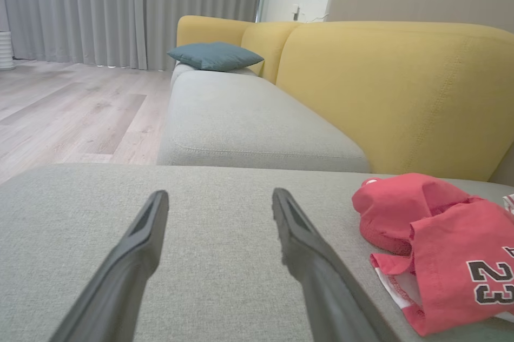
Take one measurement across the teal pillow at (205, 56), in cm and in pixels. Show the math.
True size ≈ 60.2 cm
Edge pixels: (170, 56), (260, 56)
Size in the image = 260 − 170 = 90 px
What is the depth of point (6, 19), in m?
3.030
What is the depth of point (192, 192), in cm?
38.1
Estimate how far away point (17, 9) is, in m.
3.033
